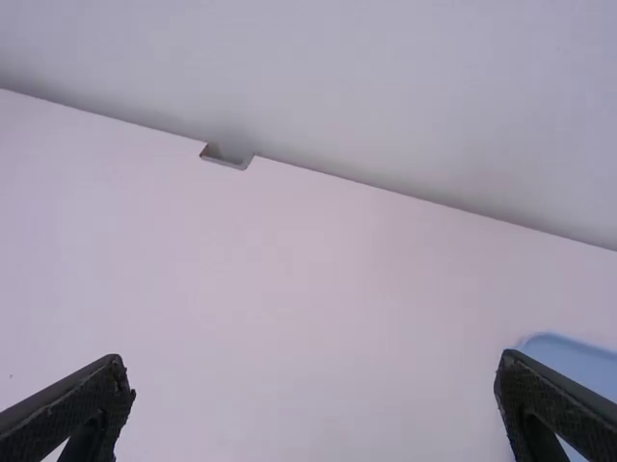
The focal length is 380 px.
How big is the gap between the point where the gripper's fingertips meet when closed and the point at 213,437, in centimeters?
24.5

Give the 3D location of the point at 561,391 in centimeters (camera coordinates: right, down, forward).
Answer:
(4.8, 2.9, 7.1)

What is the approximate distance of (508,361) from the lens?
0.292ft

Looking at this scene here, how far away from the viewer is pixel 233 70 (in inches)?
17.09

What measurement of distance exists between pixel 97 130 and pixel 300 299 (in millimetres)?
360

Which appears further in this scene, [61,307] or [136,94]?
[136,94]

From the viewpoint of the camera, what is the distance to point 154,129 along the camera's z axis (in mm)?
504

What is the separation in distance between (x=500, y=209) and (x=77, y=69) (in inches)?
22.83

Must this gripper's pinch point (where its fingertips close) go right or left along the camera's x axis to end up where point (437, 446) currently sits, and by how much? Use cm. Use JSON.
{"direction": "right", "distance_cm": 10.1}

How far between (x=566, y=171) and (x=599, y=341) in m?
0.18

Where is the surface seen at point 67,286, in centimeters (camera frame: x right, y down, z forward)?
(-23.3, 4.9, 36.0)

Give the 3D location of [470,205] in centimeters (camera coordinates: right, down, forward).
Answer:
(20.5, -3.8, 47.9)

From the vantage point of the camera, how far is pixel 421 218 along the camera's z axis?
44.2 cm

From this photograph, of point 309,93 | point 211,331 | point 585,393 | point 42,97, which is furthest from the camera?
point 42,97

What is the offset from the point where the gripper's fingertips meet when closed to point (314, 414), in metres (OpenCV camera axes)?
(0.003, 0.111, 0.212)

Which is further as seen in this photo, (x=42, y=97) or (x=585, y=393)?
(x=42, y=97)

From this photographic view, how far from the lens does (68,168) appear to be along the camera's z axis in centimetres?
45.0

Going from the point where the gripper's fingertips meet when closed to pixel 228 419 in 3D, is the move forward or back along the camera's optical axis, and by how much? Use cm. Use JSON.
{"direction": "forward", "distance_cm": 20.6}

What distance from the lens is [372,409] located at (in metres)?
0.31

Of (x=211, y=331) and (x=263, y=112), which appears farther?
(x=263, y=112)

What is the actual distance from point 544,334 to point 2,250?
1.769 feet

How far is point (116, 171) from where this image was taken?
1.484 feet

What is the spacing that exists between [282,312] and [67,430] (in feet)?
0.95

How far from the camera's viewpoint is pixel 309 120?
455 mm

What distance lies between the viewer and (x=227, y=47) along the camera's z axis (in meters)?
0.41

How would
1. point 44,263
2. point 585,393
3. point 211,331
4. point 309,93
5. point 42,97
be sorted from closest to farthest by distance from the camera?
point 585,393, point 211,331, point 44,263, point 309,93, point 42,97

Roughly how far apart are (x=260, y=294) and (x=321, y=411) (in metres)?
0.12
